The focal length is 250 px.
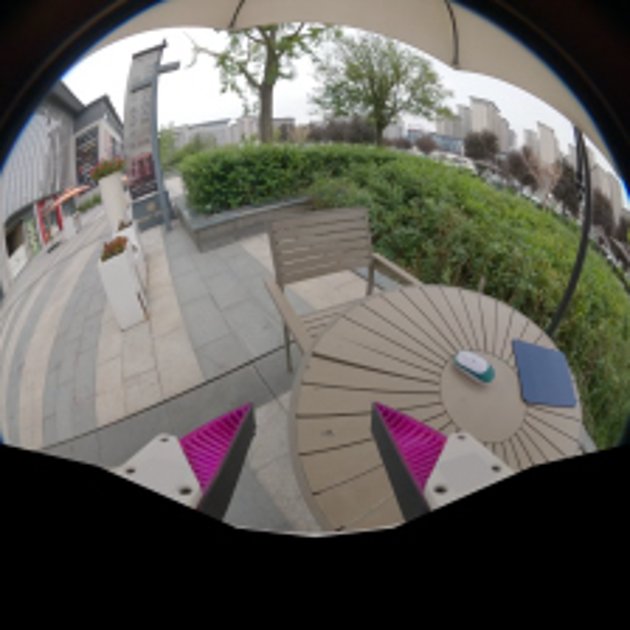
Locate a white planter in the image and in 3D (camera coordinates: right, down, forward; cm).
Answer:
(122, 277), at (-151.2, -29.0, 146.1)

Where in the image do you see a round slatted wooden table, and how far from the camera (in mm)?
[395, 381], 446 mm

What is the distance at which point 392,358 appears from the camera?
0.49m

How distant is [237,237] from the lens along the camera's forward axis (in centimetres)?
286.3

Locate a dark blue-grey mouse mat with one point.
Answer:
[544,375]

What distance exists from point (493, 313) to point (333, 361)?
1.710 feet

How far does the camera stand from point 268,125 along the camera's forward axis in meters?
3.34

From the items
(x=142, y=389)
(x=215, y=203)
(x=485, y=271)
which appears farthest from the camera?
(x=215, y=203)

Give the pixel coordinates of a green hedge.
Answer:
(465,212)

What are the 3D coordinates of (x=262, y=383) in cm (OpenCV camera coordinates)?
(-29.9, 39.8, 134.5)

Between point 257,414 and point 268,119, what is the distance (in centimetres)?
452.2

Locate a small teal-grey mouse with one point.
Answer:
(476,367)

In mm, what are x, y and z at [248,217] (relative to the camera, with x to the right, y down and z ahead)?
(-824, -1191, 2815)

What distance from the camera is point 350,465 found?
0.32 m

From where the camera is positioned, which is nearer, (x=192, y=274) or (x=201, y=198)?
(x=192, y=274)

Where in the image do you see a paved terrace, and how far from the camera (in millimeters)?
(113, 324), 1687 millimeters

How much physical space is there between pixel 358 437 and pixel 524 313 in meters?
1.73

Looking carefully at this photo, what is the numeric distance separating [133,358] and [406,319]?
1795 millimetres

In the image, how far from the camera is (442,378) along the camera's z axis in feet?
1.45

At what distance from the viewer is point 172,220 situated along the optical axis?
12.318ft

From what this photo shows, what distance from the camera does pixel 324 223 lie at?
40.02 inches

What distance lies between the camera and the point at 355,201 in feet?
7.46

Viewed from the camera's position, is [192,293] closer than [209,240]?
Yes
